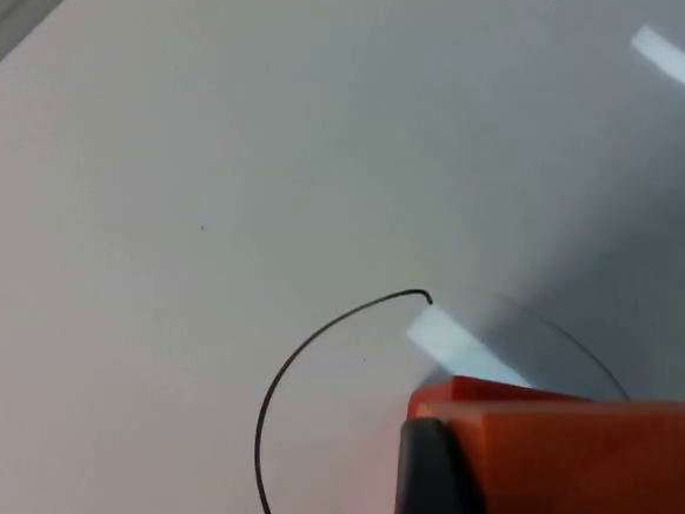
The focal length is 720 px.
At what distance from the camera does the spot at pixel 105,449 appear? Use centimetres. 20.7
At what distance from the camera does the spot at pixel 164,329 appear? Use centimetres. 21.8
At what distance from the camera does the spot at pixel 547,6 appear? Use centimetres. 26.3
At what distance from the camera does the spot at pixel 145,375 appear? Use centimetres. 21.3
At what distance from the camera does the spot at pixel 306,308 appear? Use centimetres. 22.3
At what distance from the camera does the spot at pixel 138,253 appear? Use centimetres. 22.5
